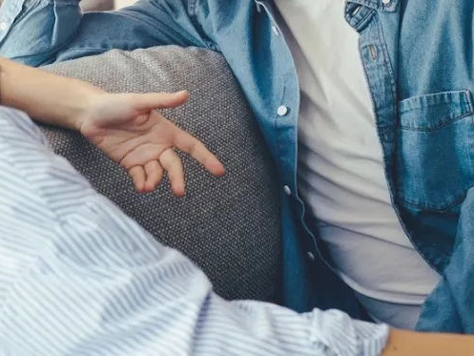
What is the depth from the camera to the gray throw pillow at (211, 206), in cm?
174.2
